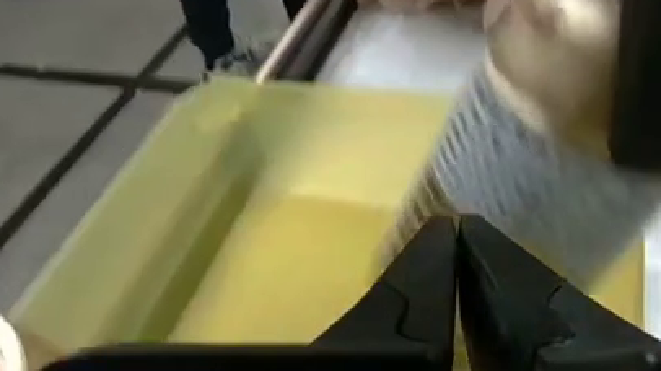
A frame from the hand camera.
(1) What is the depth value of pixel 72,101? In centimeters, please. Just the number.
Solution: 198.0
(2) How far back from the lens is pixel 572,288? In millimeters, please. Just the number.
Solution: 70
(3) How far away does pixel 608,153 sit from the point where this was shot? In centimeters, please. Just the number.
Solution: 9.3
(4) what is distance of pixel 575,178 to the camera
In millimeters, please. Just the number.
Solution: 98
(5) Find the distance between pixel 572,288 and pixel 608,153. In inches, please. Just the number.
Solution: 1.4
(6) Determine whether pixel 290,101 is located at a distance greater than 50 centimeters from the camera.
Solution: no
